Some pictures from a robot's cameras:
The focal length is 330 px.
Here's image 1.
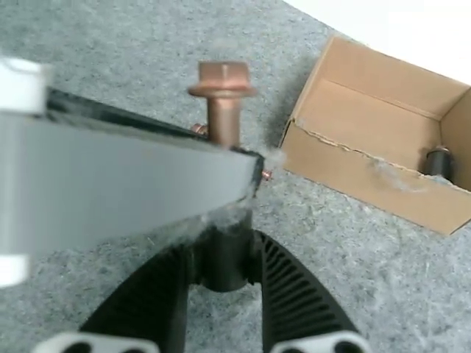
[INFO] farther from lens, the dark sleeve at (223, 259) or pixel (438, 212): pixel (438, 212)
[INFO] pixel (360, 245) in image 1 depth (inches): 10
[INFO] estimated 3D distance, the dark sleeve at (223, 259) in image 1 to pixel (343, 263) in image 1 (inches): 6
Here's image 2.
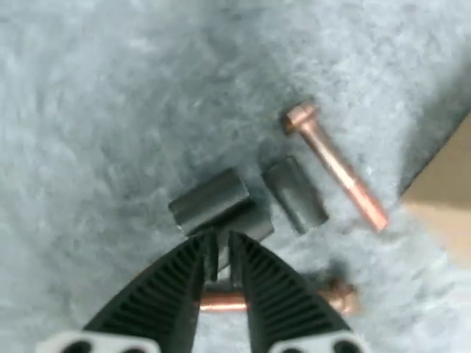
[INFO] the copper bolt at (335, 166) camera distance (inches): 6
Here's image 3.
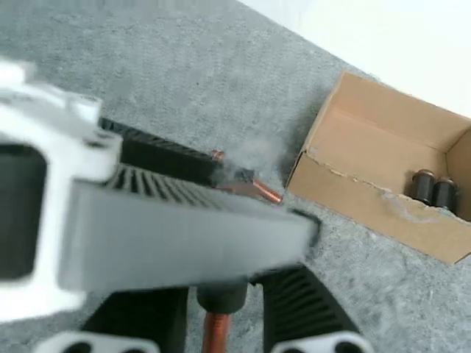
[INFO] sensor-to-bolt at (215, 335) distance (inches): 5
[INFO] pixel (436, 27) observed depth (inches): 15
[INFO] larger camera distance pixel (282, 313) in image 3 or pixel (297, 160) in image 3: pixel (297, 160) in image 3
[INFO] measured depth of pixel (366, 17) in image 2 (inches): 7
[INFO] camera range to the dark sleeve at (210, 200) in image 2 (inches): 6
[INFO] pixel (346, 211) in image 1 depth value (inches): 10
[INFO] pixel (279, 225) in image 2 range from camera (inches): 6
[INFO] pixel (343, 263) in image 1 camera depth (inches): 9
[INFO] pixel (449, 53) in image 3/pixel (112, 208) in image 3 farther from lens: pixel (449, 53) in image 3
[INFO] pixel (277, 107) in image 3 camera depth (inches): 15
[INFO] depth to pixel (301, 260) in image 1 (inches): 9
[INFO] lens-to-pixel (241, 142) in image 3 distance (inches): 13
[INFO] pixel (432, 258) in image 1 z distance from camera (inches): 10
